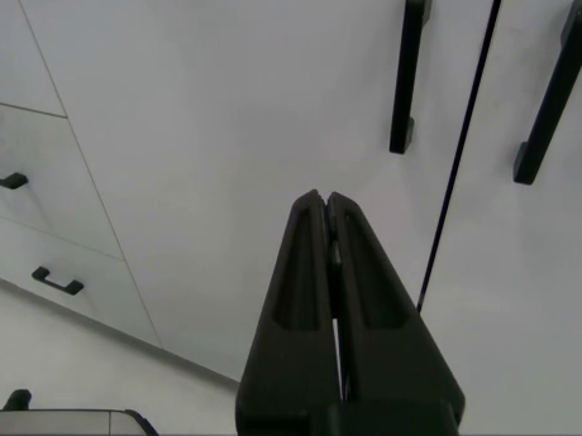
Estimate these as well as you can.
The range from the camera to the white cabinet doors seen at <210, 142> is 37 centimeters.
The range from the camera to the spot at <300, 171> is 34 centimeters.
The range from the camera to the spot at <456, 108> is 26 centimeters.
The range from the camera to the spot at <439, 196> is 30 centimeters.
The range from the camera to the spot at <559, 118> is 22 centimeters.
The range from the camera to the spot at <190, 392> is 75 centimeters.
